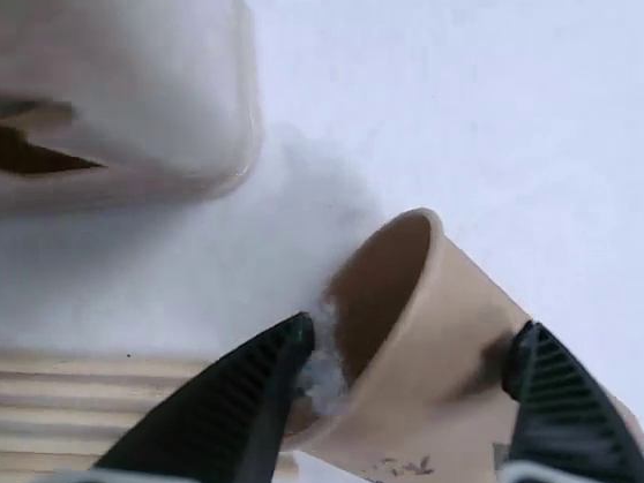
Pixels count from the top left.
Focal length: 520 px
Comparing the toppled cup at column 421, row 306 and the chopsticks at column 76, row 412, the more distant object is the chopsticks.
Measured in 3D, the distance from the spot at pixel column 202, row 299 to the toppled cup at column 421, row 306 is 9.5 centimetres.
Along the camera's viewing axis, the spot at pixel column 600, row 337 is 18.0 centimetres out.
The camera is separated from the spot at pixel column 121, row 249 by 17.7 centimetres.
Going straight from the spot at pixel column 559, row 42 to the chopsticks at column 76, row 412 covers 20.7 centimetres.
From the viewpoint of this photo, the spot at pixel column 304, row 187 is 17.8 centimetres away.
